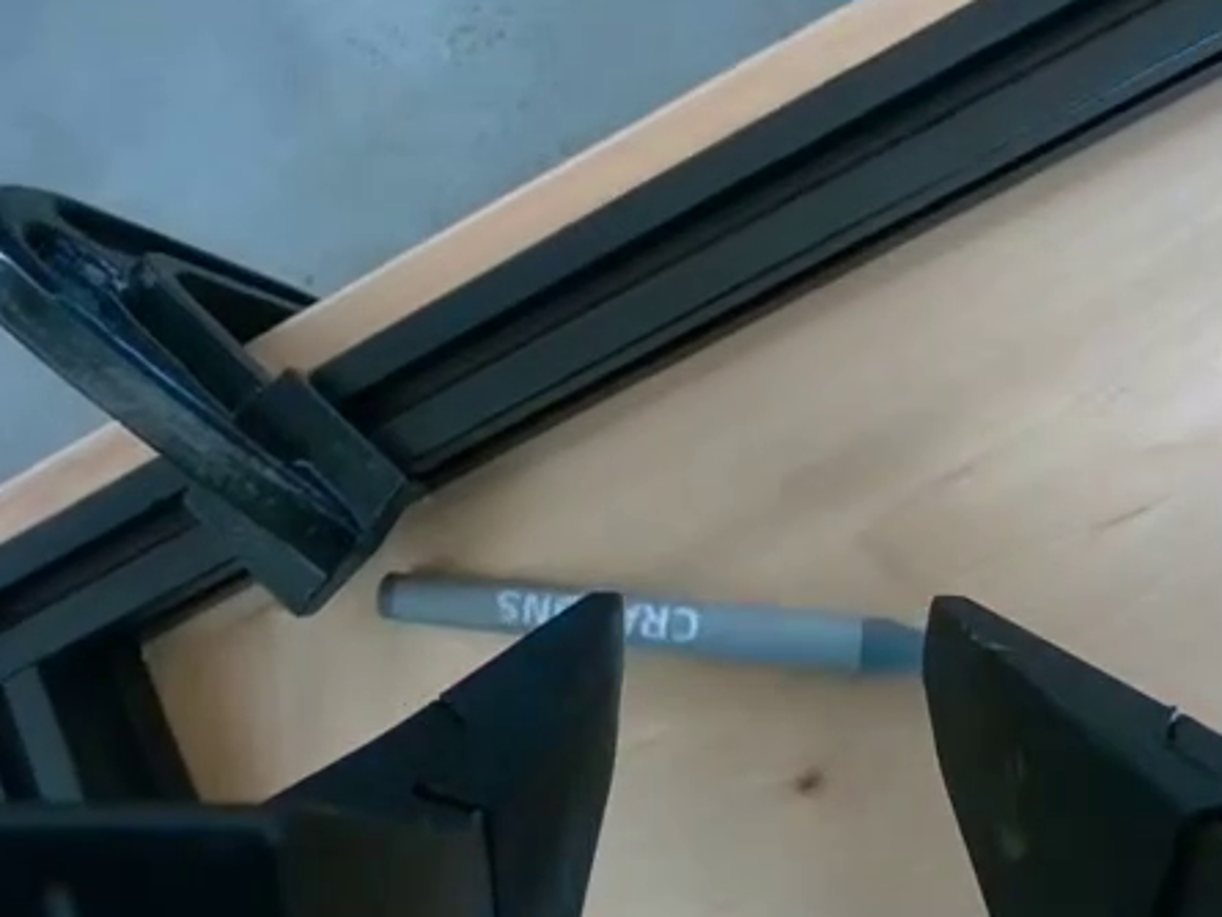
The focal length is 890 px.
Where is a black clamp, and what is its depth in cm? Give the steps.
Location: (122, 306)
Edge pixels: (35, 189), (381, 538)
Apparent size = sqrt((381 - 35)**2 + (538 - 189)**2) = 491 px
Actual size ~ 7.2 cm
Distance from the camera = focal length * actual size / apparent size = 890 * 7.2 / 491 = 13.1 cm
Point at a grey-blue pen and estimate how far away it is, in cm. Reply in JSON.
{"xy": [762, 635], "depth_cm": 13.3}
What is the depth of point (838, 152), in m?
0.12
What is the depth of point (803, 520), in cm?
13.7
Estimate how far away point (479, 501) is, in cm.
14.6
